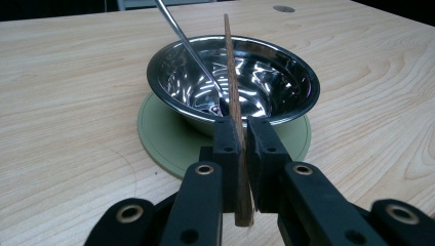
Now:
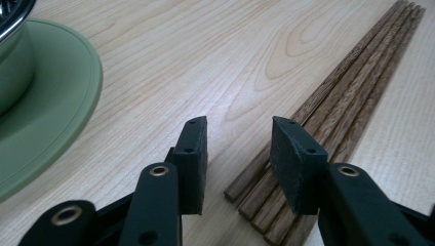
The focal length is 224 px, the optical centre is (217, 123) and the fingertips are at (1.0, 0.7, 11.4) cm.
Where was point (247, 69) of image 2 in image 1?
[413, 146]
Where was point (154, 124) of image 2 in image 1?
[353, 165]
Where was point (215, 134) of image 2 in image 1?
[399, 187]
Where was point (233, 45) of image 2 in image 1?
[396, 126]
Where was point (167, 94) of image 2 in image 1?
[356, 148]
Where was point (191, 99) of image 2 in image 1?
[375, 156]
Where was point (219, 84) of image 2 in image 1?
[393, 151]
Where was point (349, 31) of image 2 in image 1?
out of view
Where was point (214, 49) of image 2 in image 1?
[382, 125]
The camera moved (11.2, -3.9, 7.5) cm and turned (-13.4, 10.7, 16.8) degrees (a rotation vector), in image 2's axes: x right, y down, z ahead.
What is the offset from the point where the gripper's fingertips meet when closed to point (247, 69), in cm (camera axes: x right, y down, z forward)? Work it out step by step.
In image 1: (413, 146)
Lens distortion: small
Corrected for the turn = (413, 146) rotated by (13.4, -10.7, -16.8) degrees = (345, 48)
Disparity in x = 345 - 247 = 98 px
Pixels from centre = 345 - 217 = 128 px
Depth = (focal length * move right - pixels from centre * move ahead) / disparity = (224 * 11.2 - 128 * 7.5) / 98 = (2508.8 - 960) / 98 = 1548.8 / 98 = 15.8 cm
Right of the camera = (x - centre x) * depth / focal length = (247 - 217) * 15.8 / 224 = 2.1 cm
Down from the camera = (y - centre y) * depth / focal length = (69 - 123) * 15.8 / 224 = -3.8 cm
From the fingertips = (right, down, depth) - fingertips = (2.1, -3.8, 15.8) - (1.0, 0.7, 11.4) = (1.1, -4.5, 4.4) cm
Is that point where the fingertips would close? no
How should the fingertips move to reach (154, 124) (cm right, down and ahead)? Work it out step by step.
In image 1: (353, 165)
Lens distortion: small
Corrected for the turn = (353, 165) rotated by (13.4, -10.7, -16.8) degrees = (300, 80)
Disparity in x = 300 - 154 = 146 px
Pixels from centre = 300 - 217 = 83 px
Depth = (focal length * move right - pixels from centre * move ahead) / disparity = (224 * 11.2 - 83 * 7.5) / 146 = (2508.8 - 622.5) / 146 = 1886.3 / 146 = 12.9 cm
Right of the camera = (x - centre x) * depth / focal length = (154 - 217) * 12.9 / 224 = -3.6 cm
Down from the camera = (y - centre y) * depth / focal length = (124 - 123) * 12.9 / 224 = 0.1 cm
From the fingertips = (right, down, depth) - fingertips = (-3.6, 0.1, 12.9) - (1.0, 0.7, 11.4) = (-4.6, -0.6, 1.5) cm
Is that point where the fingertips would close? no
